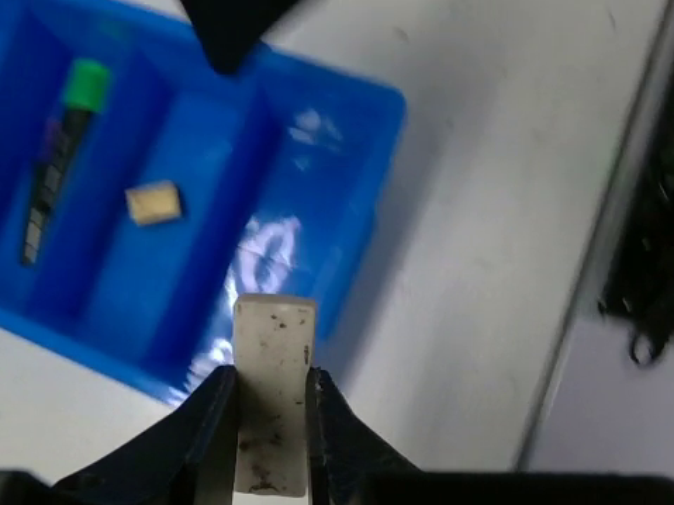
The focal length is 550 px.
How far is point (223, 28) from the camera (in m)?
0.208
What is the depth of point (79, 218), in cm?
34.1
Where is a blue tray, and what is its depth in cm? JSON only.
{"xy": [277, 152], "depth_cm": 37.3}
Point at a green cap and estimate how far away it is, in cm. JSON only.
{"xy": [89, 78], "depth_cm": 37.2}
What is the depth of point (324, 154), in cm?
37.3
